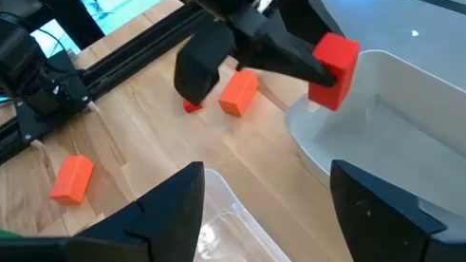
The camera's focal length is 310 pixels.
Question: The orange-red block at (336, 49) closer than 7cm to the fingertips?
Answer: no

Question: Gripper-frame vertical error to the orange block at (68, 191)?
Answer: down by 16.9cm

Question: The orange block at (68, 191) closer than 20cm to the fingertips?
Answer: no

